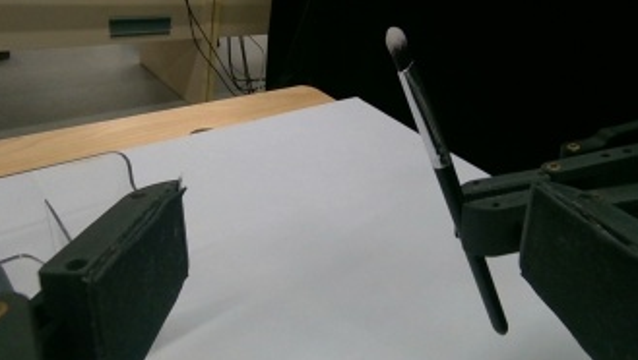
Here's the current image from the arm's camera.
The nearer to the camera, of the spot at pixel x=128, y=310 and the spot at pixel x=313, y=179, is the spot at pixel x=128, y=310.
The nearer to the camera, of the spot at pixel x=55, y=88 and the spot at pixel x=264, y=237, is the spot at pixel x=264, y=237.
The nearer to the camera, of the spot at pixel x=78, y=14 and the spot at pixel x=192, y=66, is the spot at pixel x=78, y=14.
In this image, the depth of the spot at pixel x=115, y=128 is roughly 48.2 cm.
